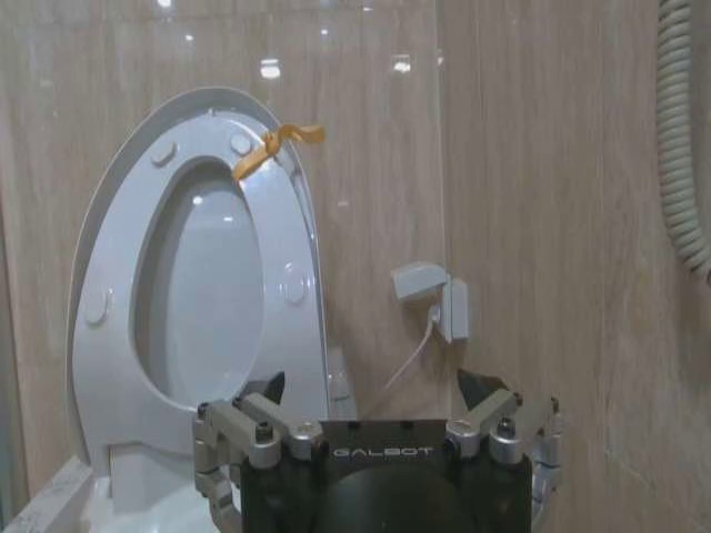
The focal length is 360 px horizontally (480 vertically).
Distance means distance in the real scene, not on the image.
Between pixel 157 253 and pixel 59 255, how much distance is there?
45.8cm

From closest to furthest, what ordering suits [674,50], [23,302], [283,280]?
[674,50], [283,280], [23,302]

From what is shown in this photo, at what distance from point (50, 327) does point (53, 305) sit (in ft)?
0.123

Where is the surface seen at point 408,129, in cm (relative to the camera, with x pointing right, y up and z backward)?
(11.7, 25.3, -85.3)

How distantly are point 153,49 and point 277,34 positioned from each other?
292 mm

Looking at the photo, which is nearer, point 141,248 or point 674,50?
point 674,50

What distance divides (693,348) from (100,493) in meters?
0.752

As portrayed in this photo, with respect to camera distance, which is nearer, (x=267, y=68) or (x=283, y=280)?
(x=283, y=280)

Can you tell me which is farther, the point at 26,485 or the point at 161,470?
the point at 26,485

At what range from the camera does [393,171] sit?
848 millimetres

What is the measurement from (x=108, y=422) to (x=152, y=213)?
0.246 m

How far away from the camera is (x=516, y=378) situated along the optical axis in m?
0.574

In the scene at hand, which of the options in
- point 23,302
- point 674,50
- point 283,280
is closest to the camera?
point 674,50

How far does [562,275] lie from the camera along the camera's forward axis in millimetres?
434

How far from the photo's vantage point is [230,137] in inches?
23.40

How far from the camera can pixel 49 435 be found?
31.72 inches

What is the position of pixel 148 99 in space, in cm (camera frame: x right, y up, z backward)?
(-50.2, 30.4, -83.9)

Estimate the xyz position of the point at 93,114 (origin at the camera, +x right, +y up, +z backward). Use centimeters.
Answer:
(-62.9, 27.5, -83.4)

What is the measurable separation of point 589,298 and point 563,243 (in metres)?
0.063

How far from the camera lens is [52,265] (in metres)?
0.826

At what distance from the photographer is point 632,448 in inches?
13.07

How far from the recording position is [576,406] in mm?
418

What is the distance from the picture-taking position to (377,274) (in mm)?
837
